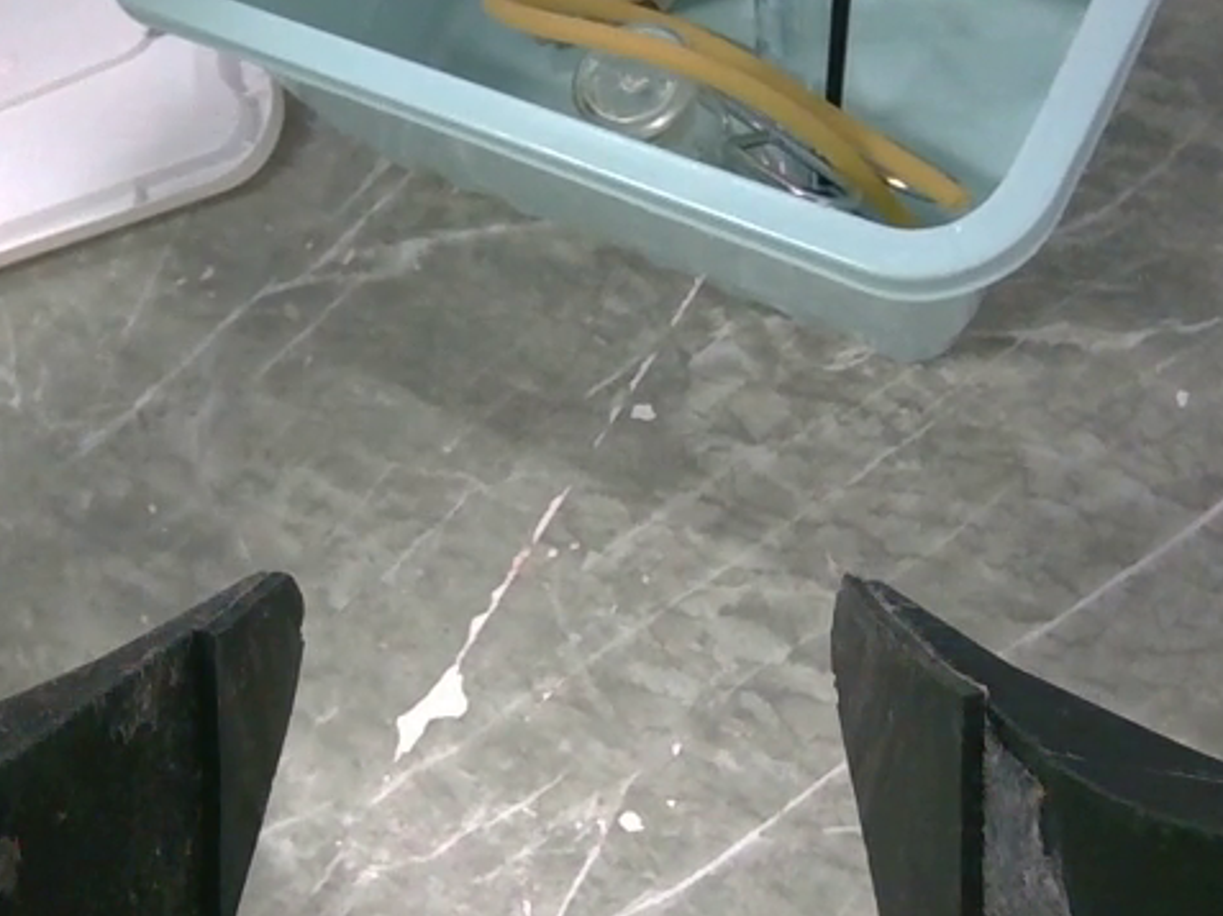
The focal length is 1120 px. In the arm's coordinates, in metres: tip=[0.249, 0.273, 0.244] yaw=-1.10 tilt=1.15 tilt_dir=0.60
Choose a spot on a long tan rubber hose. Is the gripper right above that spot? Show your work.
Long tan rubber hose: pixel (688, 60)
Where the gripper would land: (789, 699)
Offset right in the image ≈ -0.010 m
Offset up in the image ≈ 0.178 m
Image right, in the arm's axes = (cos(yaw), sin(yaw)) = (cos(-1.10), sin(-1.10)) = (0.454, -0.891)
Image up, in the arm's axes = (-sin(yaw), cos(yaw)) = (0.891, 0.454)
Move = offset right × image right + offset up × image up = -0.010 × (0.454, -0.891) + 0.178 × (0.891, 0.454) = (0.154, 0.090) m
New position = tip + move = (0.249, 0.273) + (0.154, 0.090) = (0.403, 0.363) m
Length of the move = √(0.154² + 0.090²) = 0.178 m
Lined up (within 0.02 m)? 0.178 ≥ 0.02, so no
